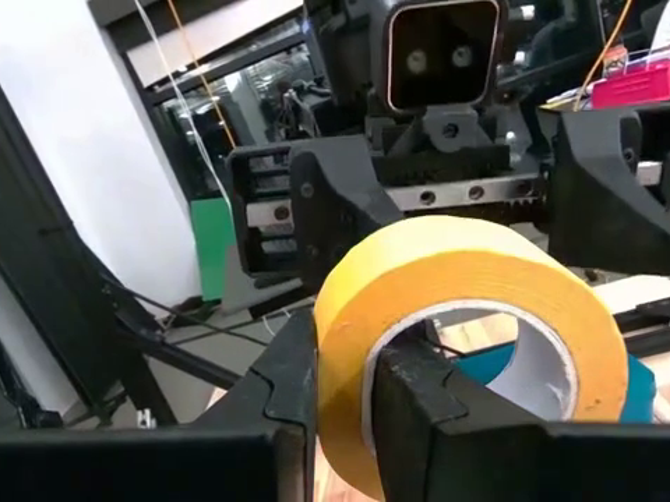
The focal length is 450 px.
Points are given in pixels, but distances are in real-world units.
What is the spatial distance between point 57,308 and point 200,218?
1.347 m

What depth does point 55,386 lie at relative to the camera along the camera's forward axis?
104.08 inches

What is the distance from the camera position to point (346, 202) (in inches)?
5.91

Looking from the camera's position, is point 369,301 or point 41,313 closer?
point 369,301

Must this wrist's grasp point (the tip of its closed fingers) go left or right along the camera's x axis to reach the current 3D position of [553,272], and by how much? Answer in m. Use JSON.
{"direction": "right", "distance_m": 0.037}

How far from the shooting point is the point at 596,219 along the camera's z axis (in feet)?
0.498

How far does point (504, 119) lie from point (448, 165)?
3.5 centimetres

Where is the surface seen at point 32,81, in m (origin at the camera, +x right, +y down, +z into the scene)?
(-2.008, -1.128, 2.831)

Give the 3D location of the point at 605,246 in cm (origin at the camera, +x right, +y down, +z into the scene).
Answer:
(8.4, -0.2, 14.8)

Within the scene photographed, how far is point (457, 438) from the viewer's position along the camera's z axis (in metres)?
0.056

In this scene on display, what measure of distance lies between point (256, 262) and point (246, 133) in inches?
140.21

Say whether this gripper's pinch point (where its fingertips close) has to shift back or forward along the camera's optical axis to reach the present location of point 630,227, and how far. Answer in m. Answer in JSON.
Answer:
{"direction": "forward", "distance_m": 0.025}

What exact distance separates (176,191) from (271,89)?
1097 millimetres

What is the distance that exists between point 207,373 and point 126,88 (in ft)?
10.737

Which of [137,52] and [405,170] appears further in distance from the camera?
[137,52]

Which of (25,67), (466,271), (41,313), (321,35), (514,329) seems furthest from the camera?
(25,67)

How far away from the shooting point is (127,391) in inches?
24.37

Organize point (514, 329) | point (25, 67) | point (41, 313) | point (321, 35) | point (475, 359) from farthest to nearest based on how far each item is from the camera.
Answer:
point (25, 67) > point (41, 313) > point (514, 329) > point (475, 359) > point (321, 35)

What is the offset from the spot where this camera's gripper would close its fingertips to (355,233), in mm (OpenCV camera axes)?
(4, -24, 42)

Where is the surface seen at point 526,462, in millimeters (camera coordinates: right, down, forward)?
(17, 19, 42)

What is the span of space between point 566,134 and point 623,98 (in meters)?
2.348

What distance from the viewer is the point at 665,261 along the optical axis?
0.123 m

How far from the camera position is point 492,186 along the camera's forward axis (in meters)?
0.191

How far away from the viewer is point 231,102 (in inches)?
137.06

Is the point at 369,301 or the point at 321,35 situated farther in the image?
the point at 321,35

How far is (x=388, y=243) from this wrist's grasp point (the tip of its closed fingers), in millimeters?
30

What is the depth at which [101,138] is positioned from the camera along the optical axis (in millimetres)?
3134
